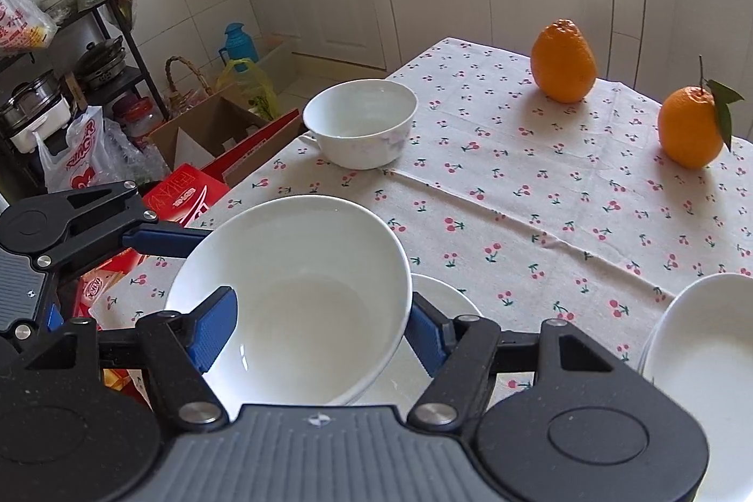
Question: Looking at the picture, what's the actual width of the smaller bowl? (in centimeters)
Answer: 10.0 cm

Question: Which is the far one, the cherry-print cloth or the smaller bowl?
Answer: the smaller bowl

